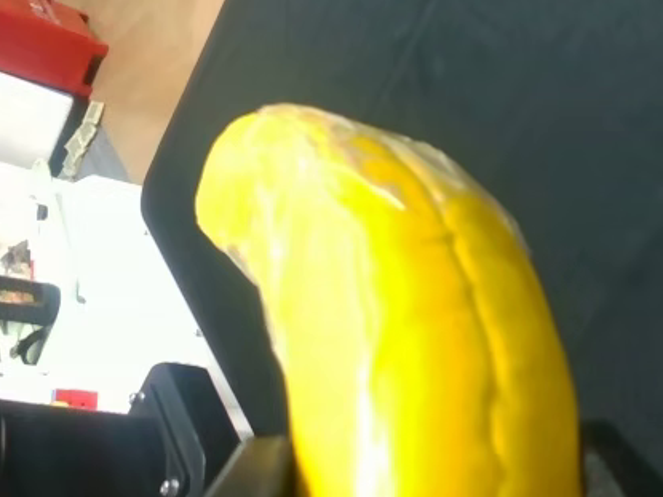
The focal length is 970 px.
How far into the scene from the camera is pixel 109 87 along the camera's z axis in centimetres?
281.2

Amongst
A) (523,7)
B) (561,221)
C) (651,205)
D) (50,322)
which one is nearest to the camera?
(651,205)

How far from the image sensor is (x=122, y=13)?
9.318 feet

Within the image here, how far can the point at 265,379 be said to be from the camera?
1.750 feet

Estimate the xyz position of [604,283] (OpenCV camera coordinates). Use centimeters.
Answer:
(10.2, 1.3, 36.0)

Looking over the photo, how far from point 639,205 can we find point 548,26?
0.318 ft

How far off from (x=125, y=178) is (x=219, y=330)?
6.827 feet

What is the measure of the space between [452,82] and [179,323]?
2.510ft

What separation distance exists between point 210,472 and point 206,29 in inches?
78.74

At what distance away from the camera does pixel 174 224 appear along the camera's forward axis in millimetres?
653

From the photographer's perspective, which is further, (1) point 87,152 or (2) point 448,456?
(1) point 87,152

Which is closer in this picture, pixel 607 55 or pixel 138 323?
pixel 607 55

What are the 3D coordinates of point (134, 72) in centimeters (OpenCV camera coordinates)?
(-53.1, -47.8, 268.5)

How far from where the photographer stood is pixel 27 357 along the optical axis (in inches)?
59.40

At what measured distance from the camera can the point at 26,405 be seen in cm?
47.6

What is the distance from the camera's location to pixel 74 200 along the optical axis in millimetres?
1544

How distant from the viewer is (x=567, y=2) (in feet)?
1.305

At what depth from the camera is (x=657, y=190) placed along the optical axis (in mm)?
346

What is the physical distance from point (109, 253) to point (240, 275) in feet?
2.883

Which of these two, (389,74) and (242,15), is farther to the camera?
(242,15)

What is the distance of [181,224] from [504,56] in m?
0.291

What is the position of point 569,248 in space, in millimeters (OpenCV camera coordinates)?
(93, 0, 376)

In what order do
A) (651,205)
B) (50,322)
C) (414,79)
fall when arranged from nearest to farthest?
(651,205) → (414,79) → (50,322)
